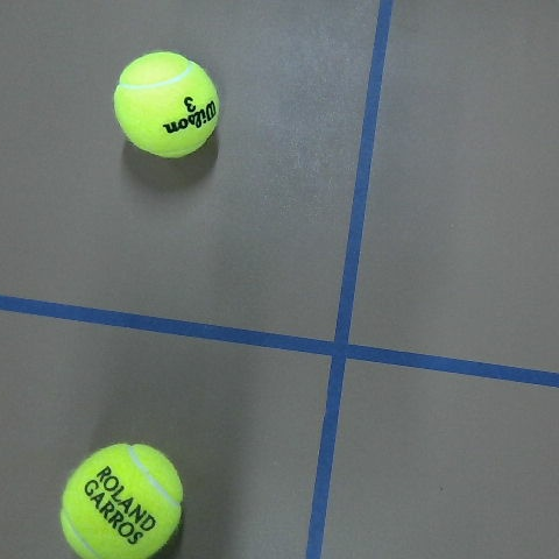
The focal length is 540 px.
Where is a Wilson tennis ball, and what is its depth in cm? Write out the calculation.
Pixel: (165, 93)
Endpoints: (166, 51), (166, 156)
Apparent size = 156 - 51 = 105 px
Real size ≈ 6.7 cm
Depth = focal length × real size / apparent size = 540 × 6.7 / 105 = 34.5 cm
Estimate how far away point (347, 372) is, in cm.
38.2
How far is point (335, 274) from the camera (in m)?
0.39
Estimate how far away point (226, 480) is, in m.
0.36
